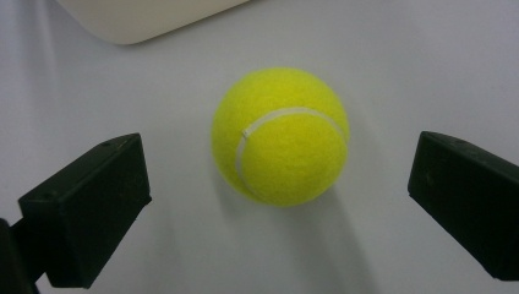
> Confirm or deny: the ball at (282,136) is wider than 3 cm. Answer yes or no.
yes
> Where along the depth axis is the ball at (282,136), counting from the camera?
about 10.3 cm
